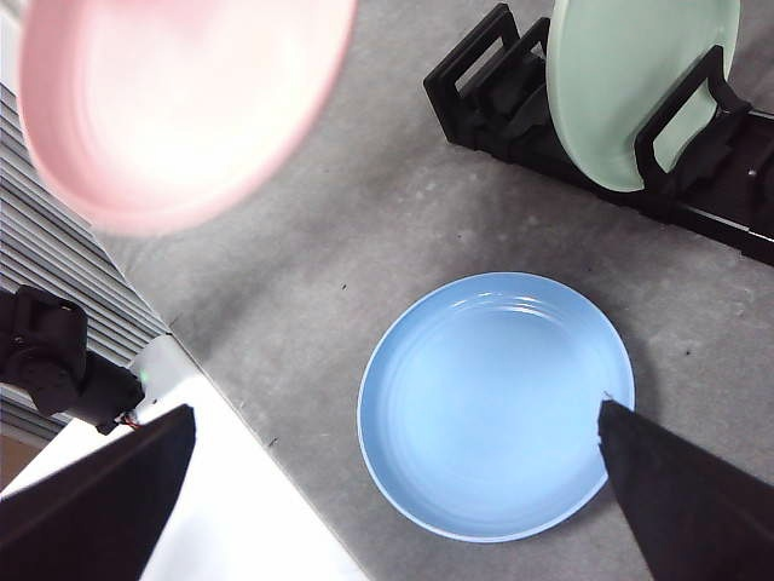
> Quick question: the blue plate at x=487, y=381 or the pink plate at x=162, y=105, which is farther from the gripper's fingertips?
the blue plate
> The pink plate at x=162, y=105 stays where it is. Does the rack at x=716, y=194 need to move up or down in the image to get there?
up
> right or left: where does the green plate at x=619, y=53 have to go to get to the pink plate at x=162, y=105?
left
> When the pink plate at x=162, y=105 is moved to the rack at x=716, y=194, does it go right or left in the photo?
right
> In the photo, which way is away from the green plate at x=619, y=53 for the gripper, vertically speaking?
down
